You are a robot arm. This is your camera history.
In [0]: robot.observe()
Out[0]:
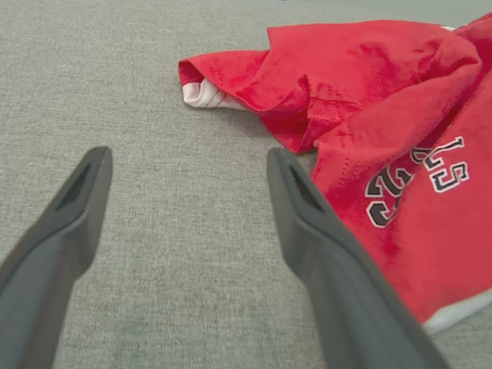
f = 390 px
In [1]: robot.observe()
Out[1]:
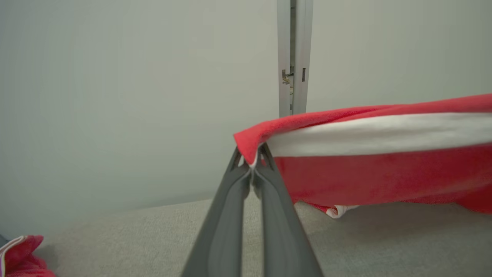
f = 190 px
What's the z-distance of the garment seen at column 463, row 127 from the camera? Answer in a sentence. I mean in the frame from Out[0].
I'd say 7.9 inches.
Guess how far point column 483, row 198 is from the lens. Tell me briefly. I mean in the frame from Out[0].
7.6 inches.
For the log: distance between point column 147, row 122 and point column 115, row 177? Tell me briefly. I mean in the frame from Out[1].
approx 8.1 inches
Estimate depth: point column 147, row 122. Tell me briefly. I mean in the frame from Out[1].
Somewhere near 18.4 inches.
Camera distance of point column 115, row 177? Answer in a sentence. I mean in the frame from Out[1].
Its depth is about 20.7 inches.
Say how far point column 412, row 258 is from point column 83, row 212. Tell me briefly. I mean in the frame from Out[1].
Straight line: 31.3 inches.
